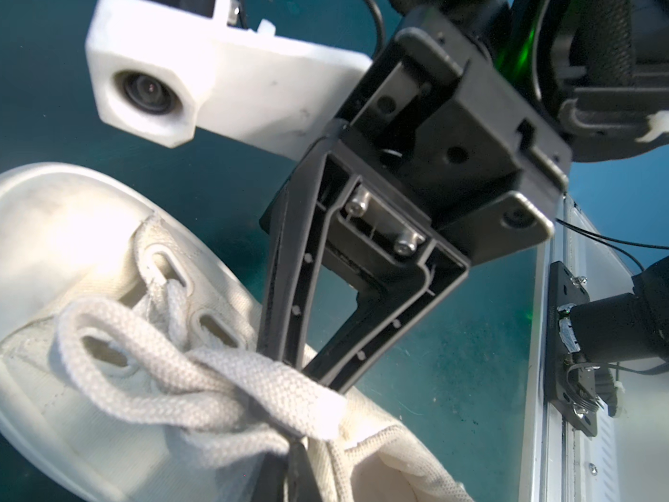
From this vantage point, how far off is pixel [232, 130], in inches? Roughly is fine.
5 in
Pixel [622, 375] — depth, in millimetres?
456 mm
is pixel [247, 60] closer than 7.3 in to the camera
yes
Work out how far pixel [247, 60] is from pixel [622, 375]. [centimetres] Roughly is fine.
56 cm
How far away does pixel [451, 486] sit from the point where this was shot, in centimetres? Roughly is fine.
13 cm
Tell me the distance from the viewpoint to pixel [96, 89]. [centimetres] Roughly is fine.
9 cm
